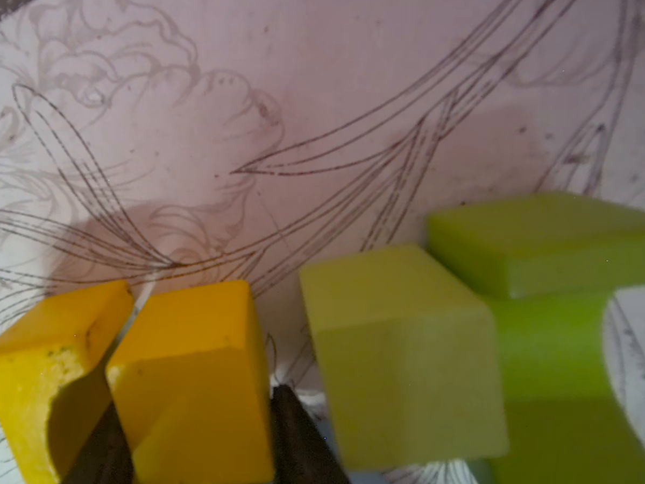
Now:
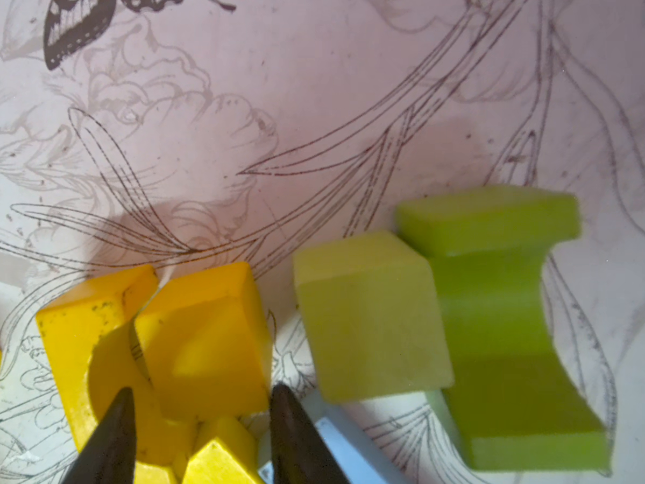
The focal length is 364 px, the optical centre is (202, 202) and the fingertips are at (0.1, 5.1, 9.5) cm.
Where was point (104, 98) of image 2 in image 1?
[58, 73]
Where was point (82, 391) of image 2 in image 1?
[39, 449]
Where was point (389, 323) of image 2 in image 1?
[432, 381]
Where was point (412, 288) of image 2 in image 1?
[465, 341]
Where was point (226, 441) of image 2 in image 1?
out of view
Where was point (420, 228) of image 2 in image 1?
[466, 252]
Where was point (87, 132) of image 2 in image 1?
[39, 116]
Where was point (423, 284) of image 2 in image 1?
[479, 336]
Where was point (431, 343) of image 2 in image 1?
[484, 407]
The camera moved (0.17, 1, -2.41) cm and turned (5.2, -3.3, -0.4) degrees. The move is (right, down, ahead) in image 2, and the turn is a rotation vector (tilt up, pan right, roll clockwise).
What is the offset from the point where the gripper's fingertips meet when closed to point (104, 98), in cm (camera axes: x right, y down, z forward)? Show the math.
In image 1: (58, 73)
Lens distortion: small
With the camera's turn undone = (58, 73) rotated by (-5.2, 3.3, 0.4) degrees = (86, 110)
Disparity in x = 86 - 104 = -18 px
Pixels from centre = 86 - 202 = -116 px
Depth = (focal length * move right - pixels from centre * move ahead) / disparity = (364 * 0.17 - (-116) * (-2.41)) / (-18) = (61.88 - 279.56) / (-18) = -217.68 / (-18) = 12.1 cm
Right of the camera ≈ -3.3 cm
Down from the camera ≈ -3.2 cm
Offset = (right, down, depth) - fingertips = (-3.3, -3.2, 12.1) - (0.1, 5.1, 9.5) = (-3.4, -8.3, 2.6) cm
Is that point where the fingertips would close? no
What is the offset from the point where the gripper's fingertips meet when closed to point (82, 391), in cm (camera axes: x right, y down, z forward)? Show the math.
In image 1: (39, 449)
Lens distortion: small
With the camera's turn undone = (39, 449) rotated by (-5.2, 3.3, 0.4) degrees = (52, 492)
Disparity in y = 492 - 391 = 101 px
Pixels from centre = 492 - 202 = 290 px
Depth = (focal length * move down - pixels from centre * move ahead) / disparity = (364 * 1 - 290 * (-2.41)) / 101 = (364 - (-698.9)) / 101 = 1062.9 / 101 = 10.5 cm
Right of the camera ≈ -3.5 cm
Down from the camera ≈ 5.1 cm
Offset = (right, down, depth) - fingertips = (-3.5, 5.1, 10.5) - (0.1, 5.1, 9.5) = (-3.6, 0.0, 1.0) cm
Is that point where the fingertips would close? maybe
